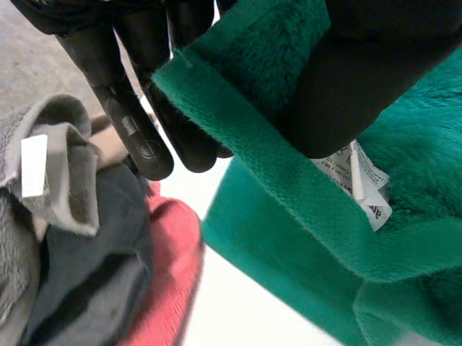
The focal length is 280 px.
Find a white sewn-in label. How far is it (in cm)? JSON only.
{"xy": [32, 145], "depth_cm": 21.3}
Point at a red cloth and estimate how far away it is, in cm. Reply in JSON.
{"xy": [175, 232], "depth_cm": 25.3}
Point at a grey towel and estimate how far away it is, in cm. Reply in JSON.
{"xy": [68, 207], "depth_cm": 21.4}
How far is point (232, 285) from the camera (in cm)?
20.3
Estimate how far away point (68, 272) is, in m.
0.20
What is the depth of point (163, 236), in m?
0.25
